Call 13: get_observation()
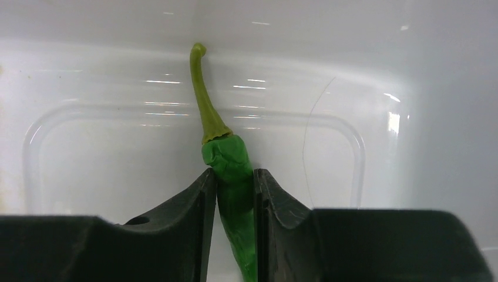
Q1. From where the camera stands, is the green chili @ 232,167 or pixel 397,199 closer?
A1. green chili @ 232,167

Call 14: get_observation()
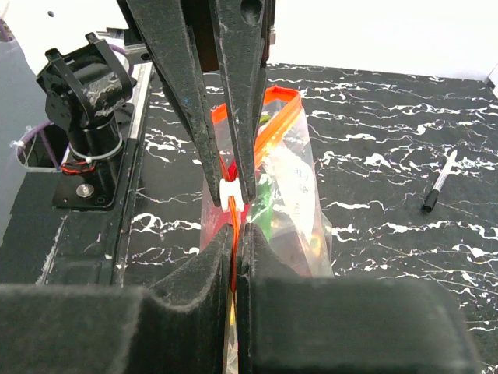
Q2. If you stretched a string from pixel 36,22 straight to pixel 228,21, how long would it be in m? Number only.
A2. 0.298

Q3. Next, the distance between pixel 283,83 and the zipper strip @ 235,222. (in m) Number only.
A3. 0.523

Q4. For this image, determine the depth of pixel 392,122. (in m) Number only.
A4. 0.592

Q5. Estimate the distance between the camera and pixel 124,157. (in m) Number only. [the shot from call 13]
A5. 0.142

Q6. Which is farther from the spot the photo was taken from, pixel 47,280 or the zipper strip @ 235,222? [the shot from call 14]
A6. pixel 47,280

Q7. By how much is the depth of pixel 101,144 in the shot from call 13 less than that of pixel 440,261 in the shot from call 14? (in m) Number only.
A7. 0.282

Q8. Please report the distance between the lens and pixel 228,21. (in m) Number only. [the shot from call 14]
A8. 0.123

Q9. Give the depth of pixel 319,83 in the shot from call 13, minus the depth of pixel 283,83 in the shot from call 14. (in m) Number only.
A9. -0.468

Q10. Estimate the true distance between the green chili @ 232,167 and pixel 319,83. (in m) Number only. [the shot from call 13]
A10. 0.074

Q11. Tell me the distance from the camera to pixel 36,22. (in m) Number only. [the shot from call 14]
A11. 0.326

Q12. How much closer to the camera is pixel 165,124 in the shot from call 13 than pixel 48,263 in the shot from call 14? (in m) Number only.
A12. 0.212

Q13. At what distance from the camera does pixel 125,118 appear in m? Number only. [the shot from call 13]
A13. 0.139

